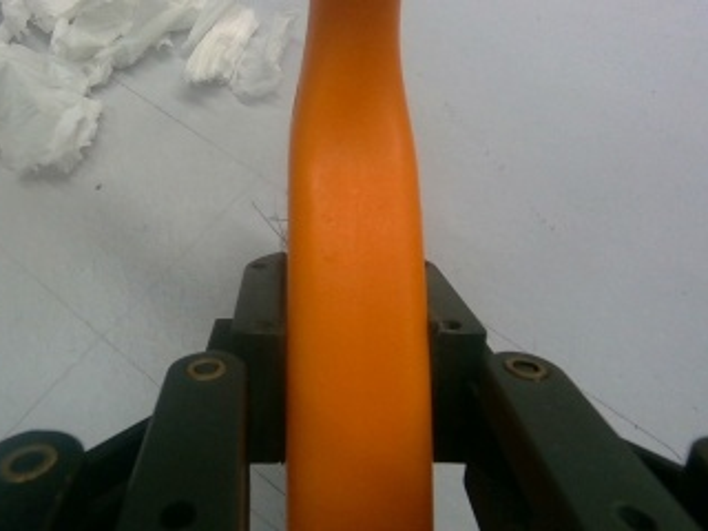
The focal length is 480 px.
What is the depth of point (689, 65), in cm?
24.5
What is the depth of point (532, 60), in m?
0.244
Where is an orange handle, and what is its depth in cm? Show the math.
Pixel: (357, 222)
Endpoints: (288, 265), (423, 265)
Apparent size = 423 − 288 = 135 px
Actual size ≈ 2.2 cm
Depth = focal length × actual size / apparent size = 480 × 2.2 / 135 = 7.8 cm
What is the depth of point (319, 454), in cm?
7.1
